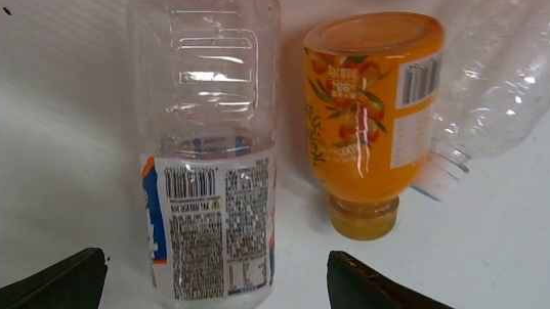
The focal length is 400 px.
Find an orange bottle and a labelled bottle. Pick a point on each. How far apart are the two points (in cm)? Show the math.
Orange bottle: pixel (373, 64), depth ≈ 16.5 cm
Labelled bottle: pixel (207, 34), depth ≈ 21.0 cm
Gap in the image plane ≈ 7.8 cm
Depth gap = 21.0 - 16.5 = 4.5 cm
Total distance = sqrt(gap in the image plane^2 + depth gap^2) = sqrt(7.8^2 + 4.5^2) = 9.0 cm
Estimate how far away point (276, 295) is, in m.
0.281
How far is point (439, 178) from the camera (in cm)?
22.6
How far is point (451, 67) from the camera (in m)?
0.251
